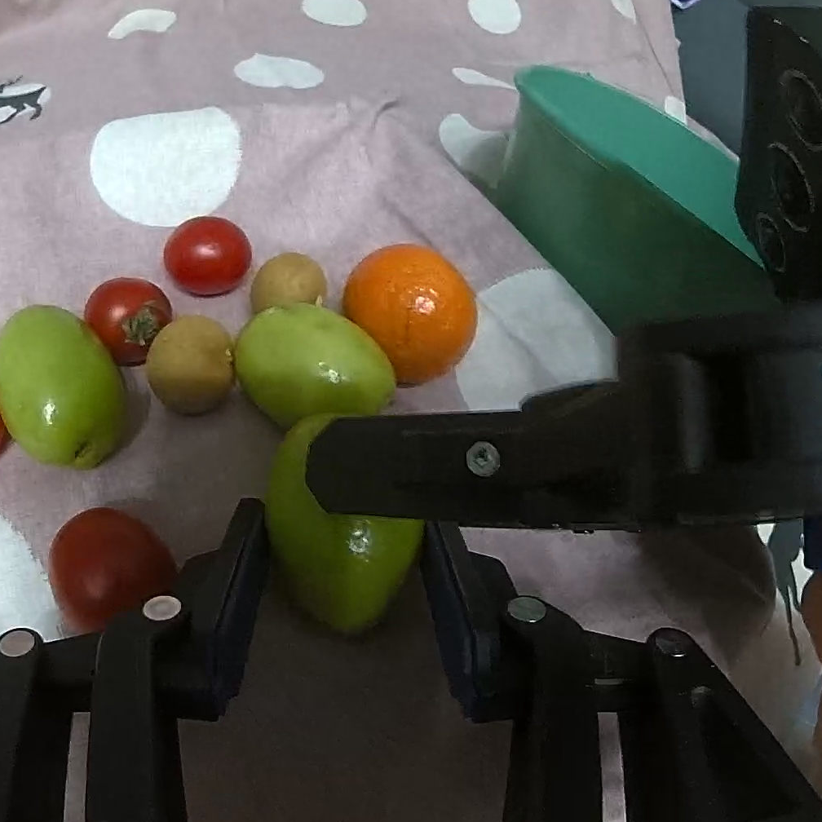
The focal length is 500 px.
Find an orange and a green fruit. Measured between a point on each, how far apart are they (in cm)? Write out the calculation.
Orange: at (408, 311), depth ≈ 13.4 cm
Green fruit: at (315, 366), depth ≈ 12.2 cm
Offset across the image ≈ 2.9 cm
Depth offset = 13.4 - 12.2 = 1.2 cm
Straight-line distance = √(offset across the image² + depth offset²) = √(2.9² + 1.2²) = 3.1 cm
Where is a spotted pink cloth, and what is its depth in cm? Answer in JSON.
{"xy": [187, 32], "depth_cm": 33.8}
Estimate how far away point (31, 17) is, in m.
0.317
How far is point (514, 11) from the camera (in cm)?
44.7
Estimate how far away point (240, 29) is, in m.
0.354
